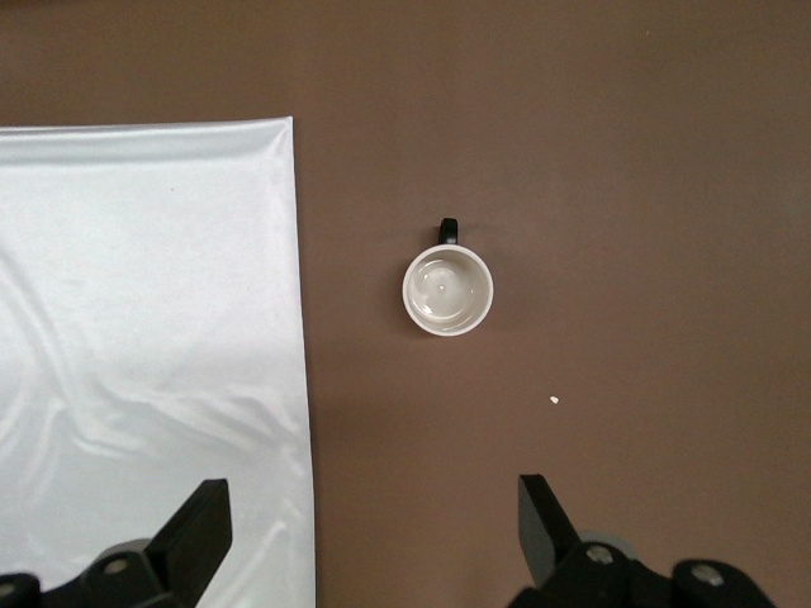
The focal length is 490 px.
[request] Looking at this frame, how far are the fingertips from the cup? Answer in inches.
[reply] 17in
